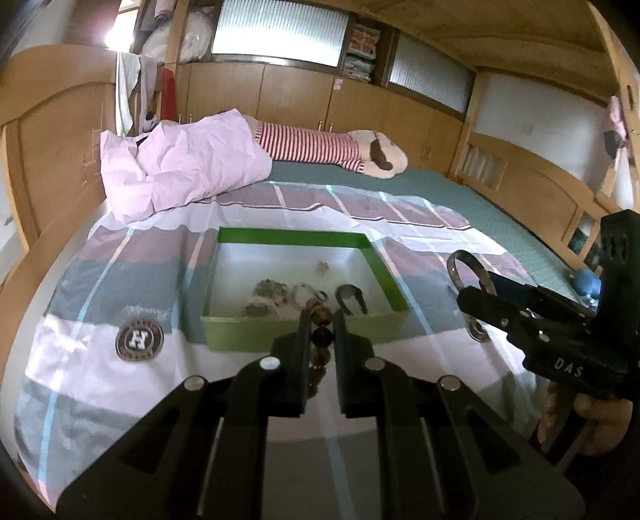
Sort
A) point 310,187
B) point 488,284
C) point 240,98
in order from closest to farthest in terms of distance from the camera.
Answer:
1. point 488,284
2. point 310,187
3. point 240,98

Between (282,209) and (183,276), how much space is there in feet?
1.158

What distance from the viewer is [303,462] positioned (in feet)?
0.633

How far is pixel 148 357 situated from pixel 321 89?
4.479ft

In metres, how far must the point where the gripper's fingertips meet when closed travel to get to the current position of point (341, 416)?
0.201

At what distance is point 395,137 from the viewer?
1.387m

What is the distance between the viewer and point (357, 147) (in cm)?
111.5

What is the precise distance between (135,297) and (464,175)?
1.959m

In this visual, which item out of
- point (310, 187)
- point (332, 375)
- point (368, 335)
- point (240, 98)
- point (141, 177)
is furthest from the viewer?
point (240, 98)

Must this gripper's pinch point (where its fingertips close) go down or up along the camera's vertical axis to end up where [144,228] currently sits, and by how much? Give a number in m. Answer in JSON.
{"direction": "up", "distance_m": 0.094}

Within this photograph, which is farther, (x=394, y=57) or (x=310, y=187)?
(x=394, y=57)

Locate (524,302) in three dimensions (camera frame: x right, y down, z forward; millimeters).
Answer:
(176, 42, 154)

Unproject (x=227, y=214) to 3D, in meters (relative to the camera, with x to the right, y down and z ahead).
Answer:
(-0.231, -0.098, 0.579)

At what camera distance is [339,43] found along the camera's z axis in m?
1.015

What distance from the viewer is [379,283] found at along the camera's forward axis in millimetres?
413

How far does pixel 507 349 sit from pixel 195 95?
153.4 cm

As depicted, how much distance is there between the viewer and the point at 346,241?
18.80 inches

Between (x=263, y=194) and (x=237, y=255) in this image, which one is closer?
(x=237, y=255)

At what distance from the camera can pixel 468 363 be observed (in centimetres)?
33.2

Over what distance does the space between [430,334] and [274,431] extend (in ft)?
0.976

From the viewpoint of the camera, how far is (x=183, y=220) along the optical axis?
51.5cm

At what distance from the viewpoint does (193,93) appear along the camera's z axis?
928 millimetres

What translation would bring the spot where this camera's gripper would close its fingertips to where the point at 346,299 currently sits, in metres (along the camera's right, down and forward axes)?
(0.044, 0.042, 0.274)

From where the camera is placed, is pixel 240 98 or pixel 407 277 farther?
pixel 240 98

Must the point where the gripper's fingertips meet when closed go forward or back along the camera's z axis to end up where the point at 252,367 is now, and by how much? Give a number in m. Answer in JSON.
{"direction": "back", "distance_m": 0.060}

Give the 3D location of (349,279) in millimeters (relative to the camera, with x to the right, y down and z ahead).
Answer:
(56, 49, 464)

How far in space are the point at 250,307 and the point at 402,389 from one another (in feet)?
0.976
